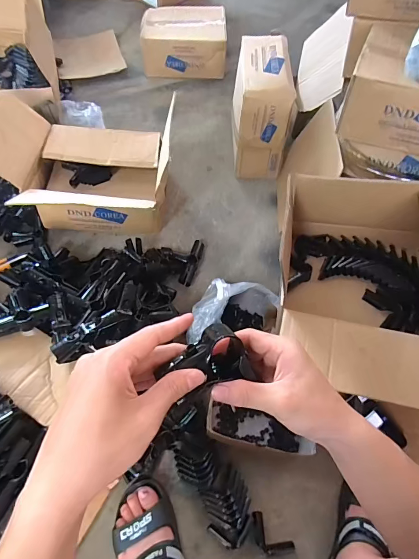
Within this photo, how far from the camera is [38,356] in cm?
67.0

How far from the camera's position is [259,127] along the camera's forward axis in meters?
0.957

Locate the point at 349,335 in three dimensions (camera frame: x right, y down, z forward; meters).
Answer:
(0.261, 0.104, 0.631)

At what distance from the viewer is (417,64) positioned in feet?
2.227

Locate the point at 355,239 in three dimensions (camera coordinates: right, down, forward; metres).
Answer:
(0.363, -0.100, 0.842)

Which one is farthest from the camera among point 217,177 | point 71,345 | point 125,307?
point 217,177

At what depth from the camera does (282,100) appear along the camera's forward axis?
899mm

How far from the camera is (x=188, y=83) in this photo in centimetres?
139.0

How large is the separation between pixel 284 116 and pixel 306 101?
36.8 centimetres

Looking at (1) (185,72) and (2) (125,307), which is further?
(1) (185,72)

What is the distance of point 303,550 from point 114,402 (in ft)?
2.072

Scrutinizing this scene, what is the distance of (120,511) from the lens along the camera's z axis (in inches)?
24.40

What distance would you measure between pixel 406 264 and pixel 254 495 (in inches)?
23.37

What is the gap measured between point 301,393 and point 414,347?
414 millimetres

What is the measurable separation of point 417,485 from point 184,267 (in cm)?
68.5

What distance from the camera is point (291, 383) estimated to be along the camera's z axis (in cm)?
30.3

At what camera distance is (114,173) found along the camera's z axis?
0.992m

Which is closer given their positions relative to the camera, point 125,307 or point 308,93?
point 125,307

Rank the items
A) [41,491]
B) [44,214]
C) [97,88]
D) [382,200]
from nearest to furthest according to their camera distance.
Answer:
[41,491]
[382,200]
[44,214]
[97,88]

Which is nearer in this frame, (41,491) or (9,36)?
(41,491)

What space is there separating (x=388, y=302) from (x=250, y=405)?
0.562 metres

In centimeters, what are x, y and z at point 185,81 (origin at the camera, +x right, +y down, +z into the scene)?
(-10.0, -81.4, 139.5)

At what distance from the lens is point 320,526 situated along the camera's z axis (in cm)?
66.3
